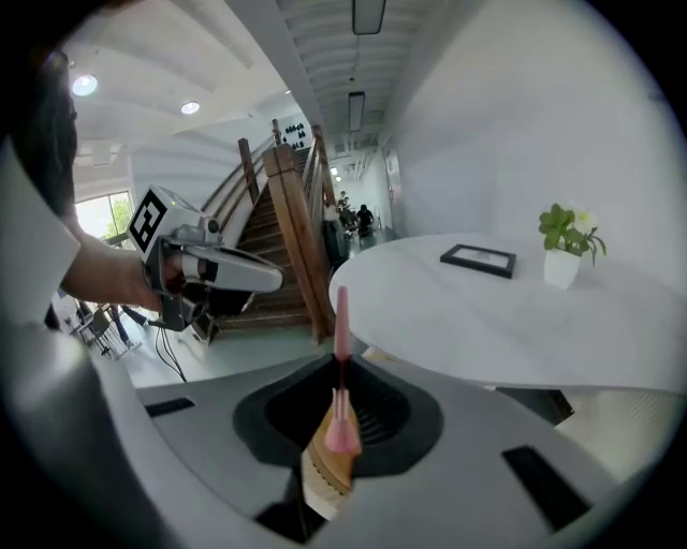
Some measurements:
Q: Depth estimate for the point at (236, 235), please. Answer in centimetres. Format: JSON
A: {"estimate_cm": 195.1}
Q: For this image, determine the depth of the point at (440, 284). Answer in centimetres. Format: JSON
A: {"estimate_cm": 26.4}
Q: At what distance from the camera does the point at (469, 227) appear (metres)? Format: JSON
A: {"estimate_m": 1.116}
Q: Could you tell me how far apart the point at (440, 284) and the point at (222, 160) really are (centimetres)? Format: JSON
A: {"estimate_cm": 307.1}
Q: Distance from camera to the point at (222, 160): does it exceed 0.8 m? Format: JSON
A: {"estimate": true}
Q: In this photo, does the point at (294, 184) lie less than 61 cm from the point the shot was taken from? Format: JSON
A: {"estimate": false}
